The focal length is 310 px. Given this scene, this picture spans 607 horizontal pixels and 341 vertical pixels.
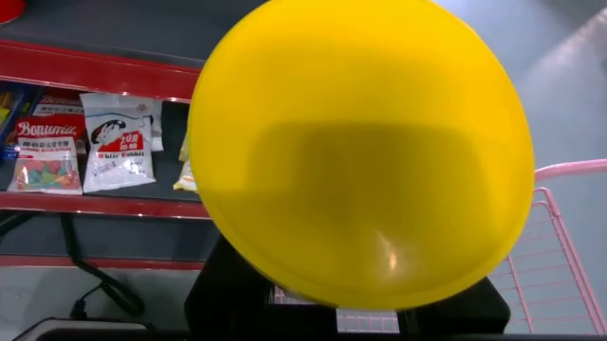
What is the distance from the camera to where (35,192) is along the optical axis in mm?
625

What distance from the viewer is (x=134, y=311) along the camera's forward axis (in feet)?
3.267

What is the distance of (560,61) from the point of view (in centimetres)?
208.0

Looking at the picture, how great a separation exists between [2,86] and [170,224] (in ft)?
1.797

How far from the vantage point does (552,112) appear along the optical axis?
74.63 inches

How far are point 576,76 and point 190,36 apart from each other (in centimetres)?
259.9

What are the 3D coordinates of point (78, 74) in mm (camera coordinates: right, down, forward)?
(-235, -103, 317)

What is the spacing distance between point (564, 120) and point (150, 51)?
7.668 feet

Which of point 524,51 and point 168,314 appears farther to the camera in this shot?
point 524,51

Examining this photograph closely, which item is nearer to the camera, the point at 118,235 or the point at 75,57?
the point at 75,57

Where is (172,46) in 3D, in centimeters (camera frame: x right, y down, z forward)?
(-14.5, -13.8, 33.4)

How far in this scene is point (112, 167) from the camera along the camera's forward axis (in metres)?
0.658

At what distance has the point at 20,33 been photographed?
0.297 meters

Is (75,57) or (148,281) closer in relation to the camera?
(75,57)

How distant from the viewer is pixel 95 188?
2.125 ft

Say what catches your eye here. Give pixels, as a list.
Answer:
- round yellow plastic lid (360,142)

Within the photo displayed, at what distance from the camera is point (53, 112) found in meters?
0.675

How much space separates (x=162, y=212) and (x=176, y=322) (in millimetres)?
533
